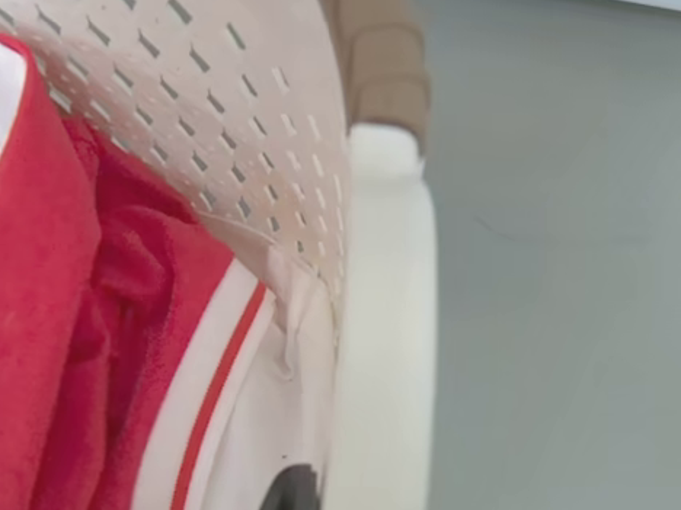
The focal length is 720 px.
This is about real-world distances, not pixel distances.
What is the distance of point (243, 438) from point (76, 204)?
71 millimetres

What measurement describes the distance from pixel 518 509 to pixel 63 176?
168 millimetres

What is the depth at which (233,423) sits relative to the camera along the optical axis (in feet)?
0.60

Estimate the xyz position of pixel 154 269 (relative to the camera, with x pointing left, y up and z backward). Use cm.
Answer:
(4.8, -0.4, -18.5)

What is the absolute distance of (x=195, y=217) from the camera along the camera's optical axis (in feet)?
0.66

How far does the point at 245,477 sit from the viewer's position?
0.593 feet

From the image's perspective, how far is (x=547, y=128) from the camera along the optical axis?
0.25 metres

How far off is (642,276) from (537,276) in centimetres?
3.4

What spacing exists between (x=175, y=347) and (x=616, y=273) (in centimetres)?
14.5

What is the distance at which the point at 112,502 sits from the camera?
17.0 centimetres

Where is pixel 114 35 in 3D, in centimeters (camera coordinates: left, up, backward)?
(4.7, 4.5, -15.7)

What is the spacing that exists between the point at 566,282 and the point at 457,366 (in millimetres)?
45

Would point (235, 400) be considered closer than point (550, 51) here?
Yes

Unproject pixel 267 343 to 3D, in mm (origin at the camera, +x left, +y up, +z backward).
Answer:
(19, -24, -190)

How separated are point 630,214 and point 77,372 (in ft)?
0.59

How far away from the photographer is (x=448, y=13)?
10.16 inches

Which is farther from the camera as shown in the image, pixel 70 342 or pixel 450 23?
pixel 450 23

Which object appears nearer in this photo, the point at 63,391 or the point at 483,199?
the point at 63,391

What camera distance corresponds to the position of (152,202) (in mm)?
198

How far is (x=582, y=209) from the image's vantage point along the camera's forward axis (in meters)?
0.24

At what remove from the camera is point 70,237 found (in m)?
0.17
